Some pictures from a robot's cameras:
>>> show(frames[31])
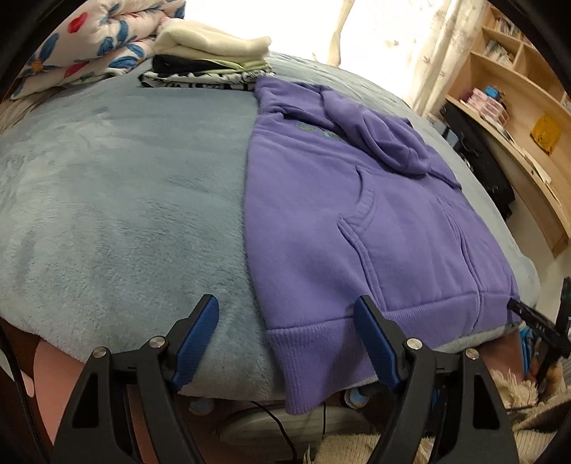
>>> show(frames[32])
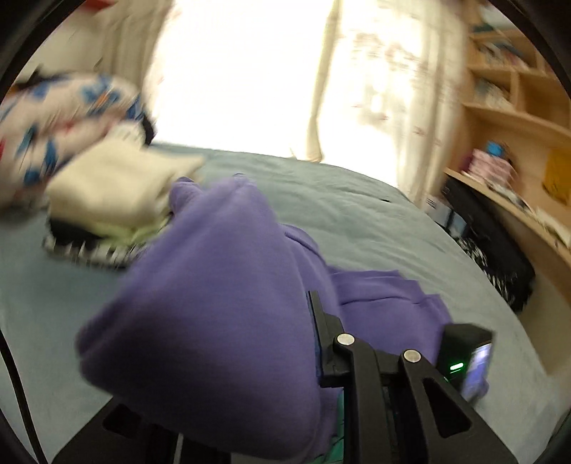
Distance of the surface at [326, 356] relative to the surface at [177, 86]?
approximately 135.4 cm
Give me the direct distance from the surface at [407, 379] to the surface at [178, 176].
approximately 41.7 cm
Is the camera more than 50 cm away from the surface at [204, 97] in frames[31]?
no
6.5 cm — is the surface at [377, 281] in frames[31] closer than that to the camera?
no
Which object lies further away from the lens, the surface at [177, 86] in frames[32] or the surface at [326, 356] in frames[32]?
the surface at [177, 86] in frames[32]
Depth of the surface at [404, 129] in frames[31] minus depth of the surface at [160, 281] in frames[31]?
approximately 26.5 cm
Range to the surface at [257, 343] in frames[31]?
approximately 10.4 cm
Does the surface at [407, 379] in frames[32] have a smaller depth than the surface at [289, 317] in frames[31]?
yes
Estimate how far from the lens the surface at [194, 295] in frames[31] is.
approximately 11.4 cm
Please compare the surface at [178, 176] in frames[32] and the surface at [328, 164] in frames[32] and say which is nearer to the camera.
the surface at [178, 176] in frames[32]
